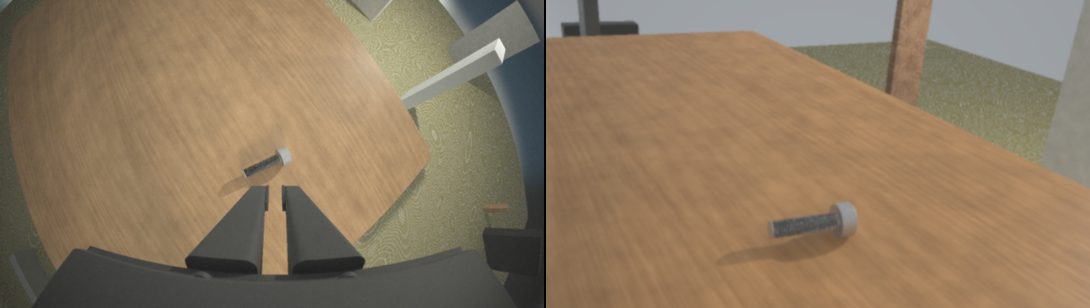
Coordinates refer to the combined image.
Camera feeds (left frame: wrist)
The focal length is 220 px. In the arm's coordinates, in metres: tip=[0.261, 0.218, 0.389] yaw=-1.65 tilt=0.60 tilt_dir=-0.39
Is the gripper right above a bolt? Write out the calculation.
Bolt: at (278, 158)
Spot straight below the gripper: (240, 188)
Gap right in the picture ≈ 0.072 m
Gap up in the picture ≈ 0.059 m
Picture right, in the arm's axes = (cos(yaw), sin(yaw)) = (cos(-1.65), sin(-1.65)) = (-0.079, -0.997)
Picture up, in the arm's axes = (-sin(yaw), cos(yaw)) = (0.997, -0.079)
Move = gap right × picture right + gap up × picture up = 0.072 × (-0.079, -0.997) + 0.059 × (0.997, -0.079) = (0.053, -0.076) m
Goal = tip + move = (0.261, 0.218) + (0.053, -0.076) = (0.314, 0.142) m
Length of the move = √(0.053² + (-0.076)²) = 0.093 m
Lined up (within 0.02 m)? 0.093 ≥ 0.02, so no
